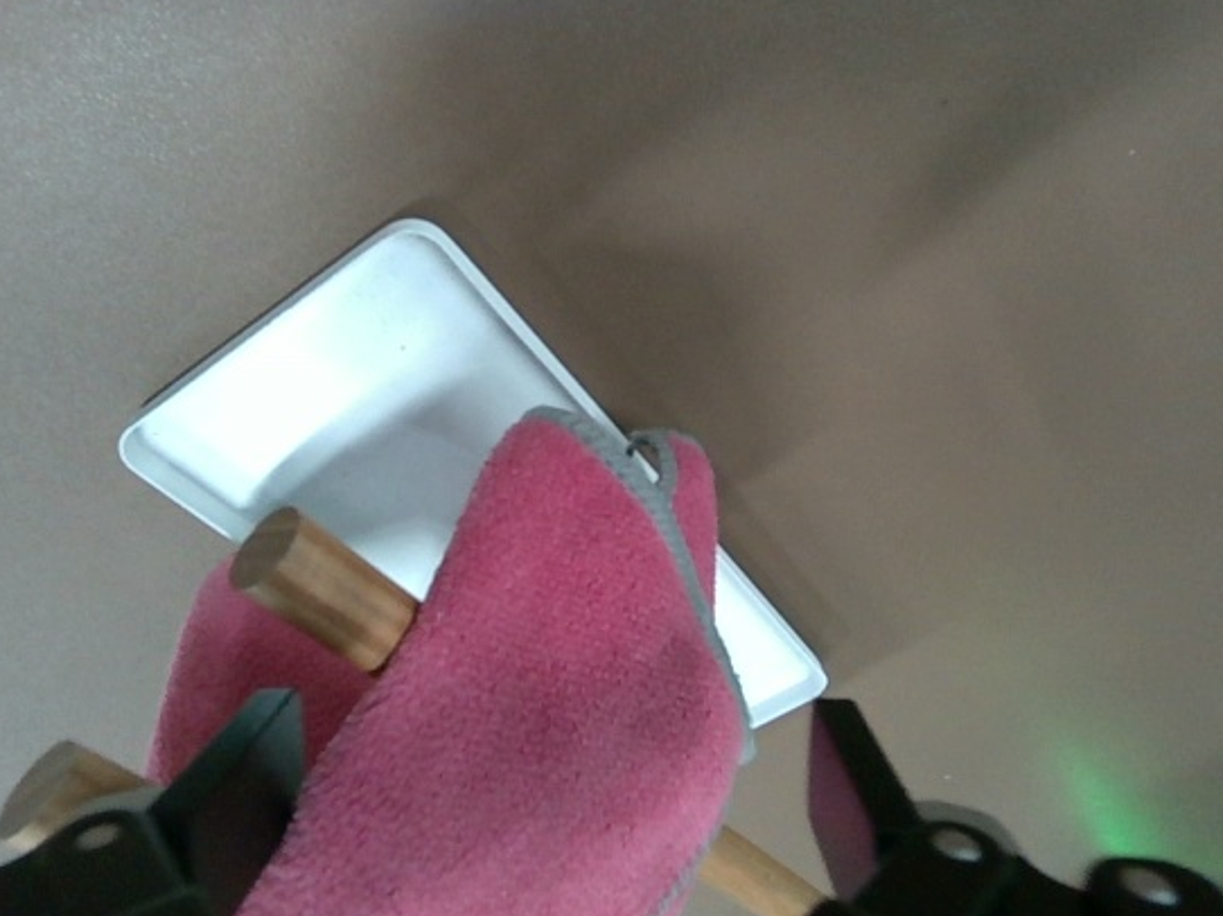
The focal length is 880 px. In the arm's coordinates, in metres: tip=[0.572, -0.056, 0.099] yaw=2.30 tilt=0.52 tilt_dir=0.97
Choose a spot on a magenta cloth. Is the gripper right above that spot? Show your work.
Magenta cloth: pixel (517, 790)
Where the gripper would land: (556, 748)
Offset right in the image ≈ -0.008 m
Offset up in the image ≈ 0.006 m (measured parallel to the ground, though from here the point appears below the landing spot)
Image right, in the arm's axes = (cos(yaw), sin(yaw)) = (cos(2.30), sin(2.30)) = (-0.666, 0.746)
Image up, in the arm's axes = (-sin(yaw), cos(yaw)) = (-0.746, -0.666)
Move = offset right × image right + offset up × image up = -0.008 × (-0.666, 0.746) + 0.006 × (-0.746, -0.666) = (0.001, -0.010) m
Target = tip + move = (0.572, -0.056) + (0.001, -0.010) = (0.573, -0.066) m
Distance to move = √(0.001² + (-0.010)²) = 0.010 m
Lined up (within 0.02 m)? 0.010 < 0.02, so yes
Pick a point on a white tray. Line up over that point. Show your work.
White tray: pixel (357, 409)
Where the gripper would land: (556, 748)
Offset right in the image ≈ -0.043 m
Offset up in the image ≈ 0.016 m
Image right, in the arm's axes = (cos(yaw), sin(yaw)) = (cos(2.30), sin(2.30)) = (-0.666, 0.746)
Image up, in the arm's axes = (-sin(yaw), cos(yaw)) = (-0.746, -0.666)
Move = offset right × image right + offset up × image up = -0.043 × (-0.666, 0.746) + 0.016 × (-0.746, -0.666) = (0.017, -0.043) m
Target = tip + move = (0.572, -0.056) + (0.017, -0.043) = (0.589, -0.099) m
Distance to move = √(0.017² + (-0.043)²) = 0.046 m
Already lined up (within 0.02 m)? 0.046 ≥ 0.02, so no
